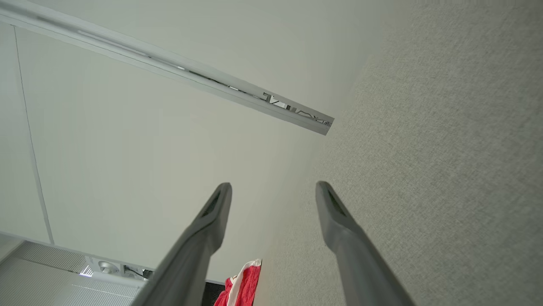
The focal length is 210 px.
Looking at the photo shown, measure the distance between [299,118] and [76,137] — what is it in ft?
2.236

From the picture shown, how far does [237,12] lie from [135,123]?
16.53 inches

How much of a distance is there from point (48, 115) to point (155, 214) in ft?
1.490

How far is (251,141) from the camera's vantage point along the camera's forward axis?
25.70 inches

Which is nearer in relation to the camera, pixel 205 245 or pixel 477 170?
pixel 205 245

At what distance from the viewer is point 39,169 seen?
0.677 metres

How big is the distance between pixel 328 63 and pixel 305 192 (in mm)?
352

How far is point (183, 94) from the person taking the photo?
22.71 inches

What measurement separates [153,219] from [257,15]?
0.779m

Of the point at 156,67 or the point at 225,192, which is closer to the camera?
the point at 225,192

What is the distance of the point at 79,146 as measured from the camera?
64.0cm

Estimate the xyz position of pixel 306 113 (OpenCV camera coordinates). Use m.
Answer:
(0.104, -0.109, 0.610)

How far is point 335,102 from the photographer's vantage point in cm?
60.8

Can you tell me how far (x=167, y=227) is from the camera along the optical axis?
0.822 m

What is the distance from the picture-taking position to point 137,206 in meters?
0.768

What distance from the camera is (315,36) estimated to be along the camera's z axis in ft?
1.691

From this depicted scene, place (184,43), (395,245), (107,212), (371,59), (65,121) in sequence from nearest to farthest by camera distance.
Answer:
(395,245) → (371,59) → (184,43) → (65,121) → (107,212)

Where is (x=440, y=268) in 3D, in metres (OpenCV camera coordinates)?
(0.111, 0.076, 0.132)

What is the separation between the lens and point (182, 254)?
0.066 meters

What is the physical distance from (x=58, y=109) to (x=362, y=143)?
2.631ft

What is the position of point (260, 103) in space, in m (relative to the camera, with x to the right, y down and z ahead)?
(-0.027, -0.134, 0.583)

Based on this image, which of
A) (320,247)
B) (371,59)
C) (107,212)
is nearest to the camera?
(320,247)

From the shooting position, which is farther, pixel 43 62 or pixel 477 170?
pixel 43 62
